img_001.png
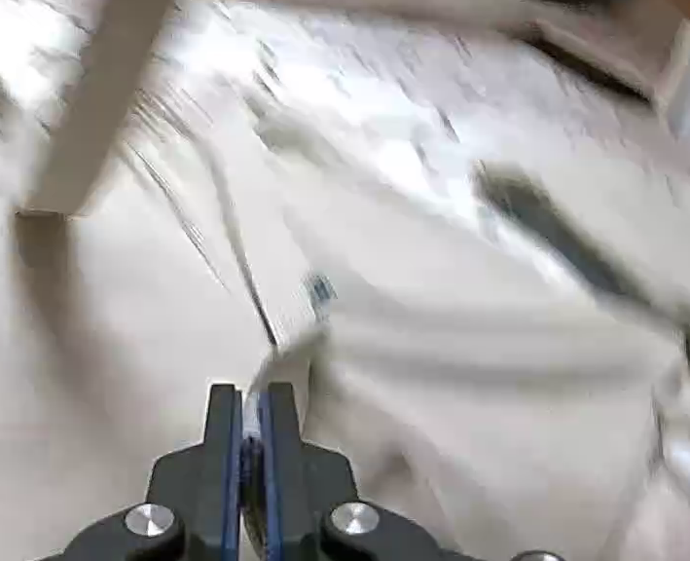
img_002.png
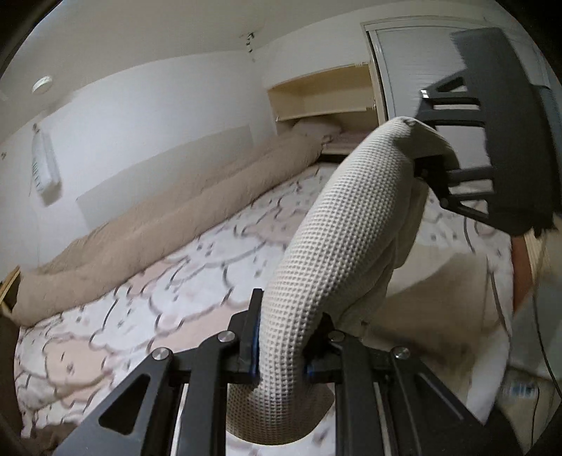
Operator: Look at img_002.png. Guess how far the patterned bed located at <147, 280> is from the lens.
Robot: 724mm.
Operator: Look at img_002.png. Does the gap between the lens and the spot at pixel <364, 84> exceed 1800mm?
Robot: no
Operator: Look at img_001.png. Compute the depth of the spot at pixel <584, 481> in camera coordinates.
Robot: About 308mm.
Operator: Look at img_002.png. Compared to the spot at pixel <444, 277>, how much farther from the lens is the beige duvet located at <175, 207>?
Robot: Just about 540mm.
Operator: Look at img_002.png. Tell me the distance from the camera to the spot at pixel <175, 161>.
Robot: The spot at pixel <175, 161> sits about 1054mm away.
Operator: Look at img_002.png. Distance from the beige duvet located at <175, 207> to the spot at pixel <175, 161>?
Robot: Around 333mm, point to point.
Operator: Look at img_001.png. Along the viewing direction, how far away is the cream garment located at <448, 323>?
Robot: Maybe 404mm.
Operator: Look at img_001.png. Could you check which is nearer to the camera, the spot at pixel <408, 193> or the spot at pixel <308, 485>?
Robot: Pretty sure it's the spot at pixel <308, 485>.
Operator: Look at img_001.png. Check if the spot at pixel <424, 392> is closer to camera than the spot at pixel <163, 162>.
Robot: yes
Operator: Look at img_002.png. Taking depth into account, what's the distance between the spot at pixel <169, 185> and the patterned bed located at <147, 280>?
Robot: Straight line: 585mm.
